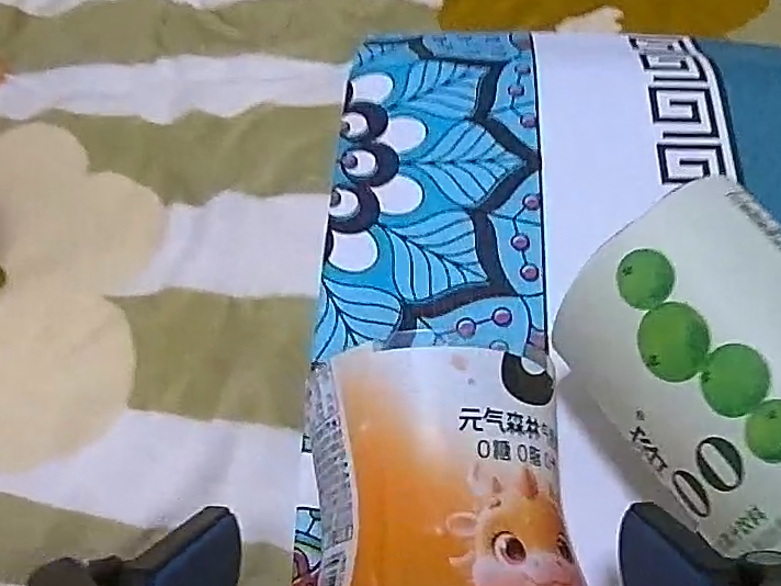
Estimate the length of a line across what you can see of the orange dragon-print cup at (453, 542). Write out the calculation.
Physical span ≈ 4.9 cm
Endpoints: (325, 543), (570, 542)
Apparent span = √((570 - 325)² + (543 - 542)²) = 245 px
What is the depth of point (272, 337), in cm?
45.1
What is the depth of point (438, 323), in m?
0.23
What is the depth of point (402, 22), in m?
0.56
